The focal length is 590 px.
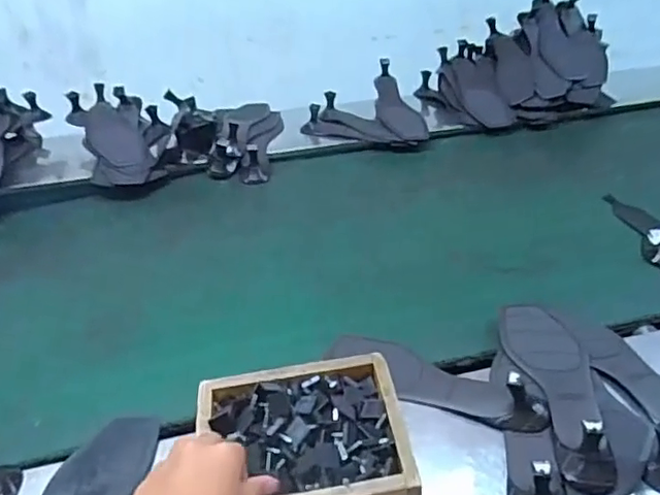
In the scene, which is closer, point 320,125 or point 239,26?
point 320,125

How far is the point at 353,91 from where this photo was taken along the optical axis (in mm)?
2026

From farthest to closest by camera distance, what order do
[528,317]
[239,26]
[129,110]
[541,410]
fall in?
[239,26] → [129,110] → [528,317] → [541,410]

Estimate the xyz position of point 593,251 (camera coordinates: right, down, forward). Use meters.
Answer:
(0.372, 0.005, 0.820)

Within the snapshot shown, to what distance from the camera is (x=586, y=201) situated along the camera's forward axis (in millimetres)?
922

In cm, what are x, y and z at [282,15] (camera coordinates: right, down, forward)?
(-15.3, -74.0, 190.3)

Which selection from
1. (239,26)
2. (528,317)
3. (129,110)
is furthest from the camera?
(239,26)

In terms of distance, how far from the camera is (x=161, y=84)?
1.88m

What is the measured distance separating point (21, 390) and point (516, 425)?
0.53 meters

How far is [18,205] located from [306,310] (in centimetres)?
56.4

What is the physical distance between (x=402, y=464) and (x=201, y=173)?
695mm

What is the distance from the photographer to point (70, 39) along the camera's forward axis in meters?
1.76

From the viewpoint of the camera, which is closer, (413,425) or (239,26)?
(413,425)

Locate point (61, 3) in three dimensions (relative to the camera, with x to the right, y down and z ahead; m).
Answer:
(-0.763, -0.694, 1.721)

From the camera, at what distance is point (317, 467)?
48.6 centimetres

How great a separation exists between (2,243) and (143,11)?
1.03m

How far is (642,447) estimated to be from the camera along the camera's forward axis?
1.738ft

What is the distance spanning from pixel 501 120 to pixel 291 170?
0.43 metres

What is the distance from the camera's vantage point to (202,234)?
90.1 centimetres

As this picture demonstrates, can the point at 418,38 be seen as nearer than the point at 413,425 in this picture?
No

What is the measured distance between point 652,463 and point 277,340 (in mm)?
428

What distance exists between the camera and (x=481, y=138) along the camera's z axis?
110.1 cm

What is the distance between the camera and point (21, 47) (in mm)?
1760
